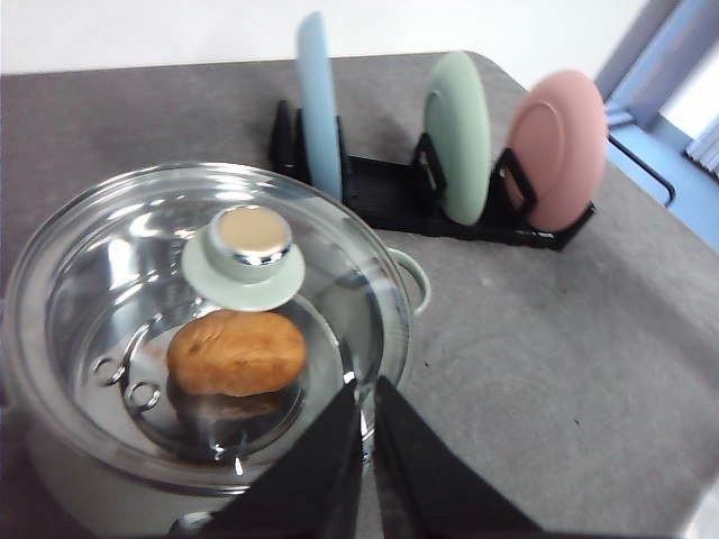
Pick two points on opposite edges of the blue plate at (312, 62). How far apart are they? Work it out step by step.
Real size ≈ 3.2 cm
Edge pixels: (302, 109), (335, 106)
Size in the image = √((335 - 302)² + (109 - 106)²) = 33 px
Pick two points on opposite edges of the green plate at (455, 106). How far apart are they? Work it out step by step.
Real size ≈ 19.4 cm
Edge pixels: (453, 53), (461, 223)
Size in the image = √((461 - 453)² + (223 - 53)²) = 170 px
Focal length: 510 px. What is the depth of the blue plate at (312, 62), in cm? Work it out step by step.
Distance from the camera = focal length × real size / size in the image = 510 × 3.2 / 33 = 49.5 cm
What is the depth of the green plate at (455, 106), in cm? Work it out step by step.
Distance from the camera = focal length × real size / size in the image = 510 × 19.4 / 170 = 58.2 cm
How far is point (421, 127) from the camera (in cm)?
83.3
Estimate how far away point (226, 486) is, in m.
0.254
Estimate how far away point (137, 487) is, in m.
0.247
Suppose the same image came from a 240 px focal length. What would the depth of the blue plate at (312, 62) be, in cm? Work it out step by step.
Distance from the camera = focal length × real size / size in the image = 240 × 3.2 / 33 = 23.3 cm
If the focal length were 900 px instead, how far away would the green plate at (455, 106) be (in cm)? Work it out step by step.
Distance from the camera = focal length × real size / size in the image = 900 × 19.4 / 170 = 102.7 cm
